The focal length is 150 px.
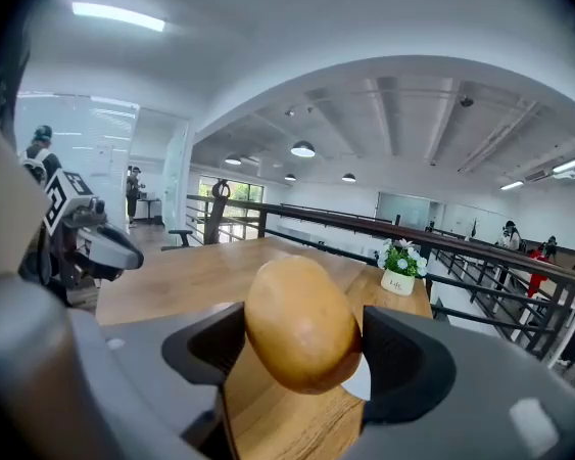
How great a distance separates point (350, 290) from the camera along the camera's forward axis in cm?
49.0

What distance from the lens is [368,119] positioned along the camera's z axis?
3.31 metres

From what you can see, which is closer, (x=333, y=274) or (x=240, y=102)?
(x=333, y=274)

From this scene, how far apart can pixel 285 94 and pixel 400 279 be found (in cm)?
185.9

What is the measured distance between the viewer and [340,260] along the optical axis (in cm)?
78.9

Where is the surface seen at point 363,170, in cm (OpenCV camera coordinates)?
(304.2, -246.1, 559.8)

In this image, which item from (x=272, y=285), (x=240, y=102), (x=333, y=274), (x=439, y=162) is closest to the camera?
(x=272, y=285)

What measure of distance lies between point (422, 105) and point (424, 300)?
13.461 ft

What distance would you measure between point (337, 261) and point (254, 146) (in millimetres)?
6546

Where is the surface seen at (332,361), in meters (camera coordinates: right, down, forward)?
(0.021, 0.065, 0.060)

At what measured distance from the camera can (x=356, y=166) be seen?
18.761ft

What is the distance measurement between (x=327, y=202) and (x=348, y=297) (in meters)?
6.28

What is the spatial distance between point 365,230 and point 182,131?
3555 millimetres

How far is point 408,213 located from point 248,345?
6.59 metres

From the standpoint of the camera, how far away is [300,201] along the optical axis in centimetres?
691.3

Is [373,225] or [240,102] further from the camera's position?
[240,102]

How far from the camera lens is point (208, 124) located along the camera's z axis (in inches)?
85.06

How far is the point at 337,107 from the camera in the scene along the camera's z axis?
3.21 meters

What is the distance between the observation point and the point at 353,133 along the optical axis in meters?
4.22

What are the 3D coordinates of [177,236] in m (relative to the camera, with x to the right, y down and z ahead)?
(-2.145, 0.125, 2.697)

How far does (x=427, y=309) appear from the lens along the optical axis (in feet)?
1.17

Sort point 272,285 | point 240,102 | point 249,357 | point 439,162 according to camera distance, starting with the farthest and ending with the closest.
1. point 439,162
2. point 240,102
3. point 249,357
4. point 272,285

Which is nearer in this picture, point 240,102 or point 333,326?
point 333,326
